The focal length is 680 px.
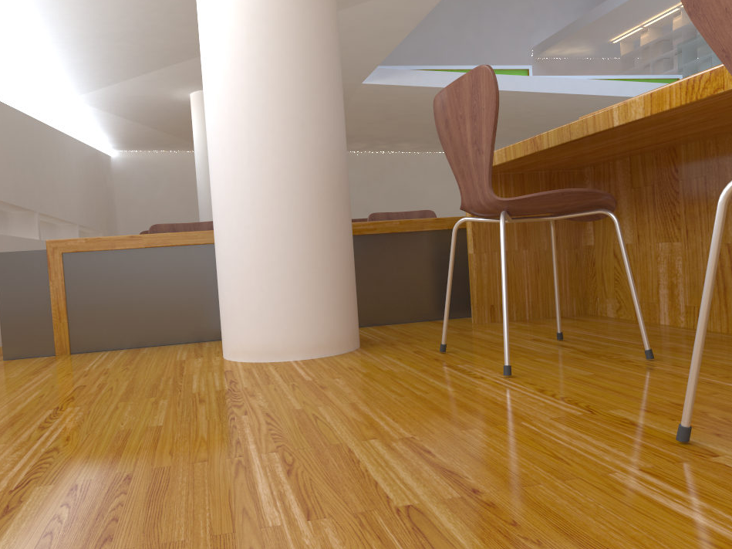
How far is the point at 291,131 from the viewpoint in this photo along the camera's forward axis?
1926mm

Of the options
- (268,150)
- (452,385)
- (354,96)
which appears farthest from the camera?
(354,96)

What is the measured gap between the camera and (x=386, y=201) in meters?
14.0

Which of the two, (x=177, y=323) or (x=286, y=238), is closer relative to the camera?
(x=286, y=238)

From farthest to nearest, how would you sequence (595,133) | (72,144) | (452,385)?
(72,144) → (595,133) → (452,385)

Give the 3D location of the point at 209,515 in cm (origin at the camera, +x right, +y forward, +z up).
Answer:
(-19, 81, -28)

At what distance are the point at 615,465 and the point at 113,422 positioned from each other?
92 centimetres

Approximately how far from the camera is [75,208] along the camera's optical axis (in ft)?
27.7

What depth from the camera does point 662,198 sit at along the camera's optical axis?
2164 mm

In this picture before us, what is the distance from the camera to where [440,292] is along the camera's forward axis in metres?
2.76

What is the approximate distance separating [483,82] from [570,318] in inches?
49.1

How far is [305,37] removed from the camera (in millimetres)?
1946

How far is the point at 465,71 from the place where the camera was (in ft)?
31.6

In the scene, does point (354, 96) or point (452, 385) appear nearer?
point (452, 385)

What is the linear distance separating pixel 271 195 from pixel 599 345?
3.26ft

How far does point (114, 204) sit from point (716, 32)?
1277 cm

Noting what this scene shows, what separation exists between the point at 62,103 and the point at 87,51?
6.90 ft

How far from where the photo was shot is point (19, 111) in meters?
5.97

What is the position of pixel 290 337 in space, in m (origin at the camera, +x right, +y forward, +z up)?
(-0.21, 1.94, -0.18)

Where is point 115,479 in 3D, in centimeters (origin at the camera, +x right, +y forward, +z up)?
(-35, 96, -29)

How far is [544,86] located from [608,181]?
7.70 meters

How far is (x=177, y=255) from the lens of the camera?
2.51 m

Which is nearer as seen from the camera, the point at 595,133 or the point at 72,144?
the point at 595,133
